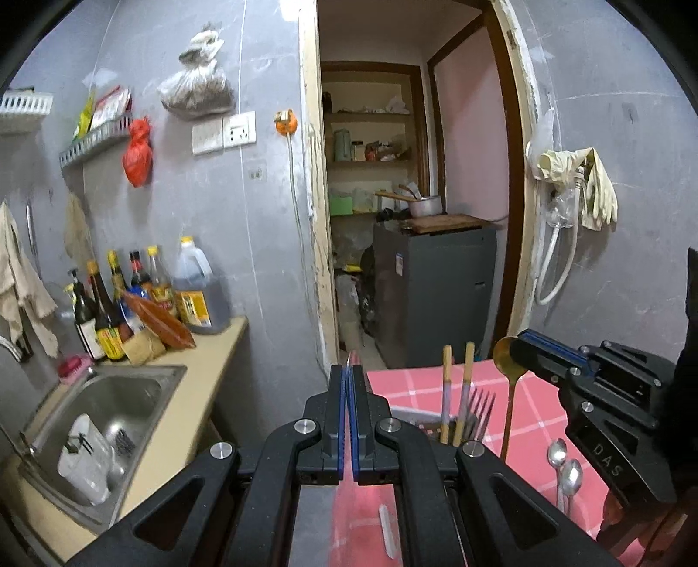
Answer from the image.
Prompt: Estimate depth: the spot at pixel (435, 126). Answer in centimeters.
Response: 152.5 cm

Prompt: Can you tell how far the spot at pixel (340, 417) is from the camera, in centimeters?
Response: 8.6 cm

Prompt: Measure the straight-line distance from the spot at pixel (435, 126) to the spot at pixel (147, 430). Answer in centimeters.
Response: 213.4 cm

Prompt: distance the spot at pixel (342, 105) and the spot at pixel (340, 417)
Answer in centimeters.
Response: 213.2 cm

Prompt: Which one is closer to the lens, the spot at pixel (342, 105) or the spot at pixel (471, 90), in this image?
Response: the spot at pixel (471, 90)

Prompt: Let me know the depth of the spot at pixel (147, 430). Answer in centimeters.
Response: 32.7 cm

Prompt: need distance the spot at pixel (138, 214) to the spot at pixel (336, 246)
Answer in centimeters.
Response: 153.4 cm

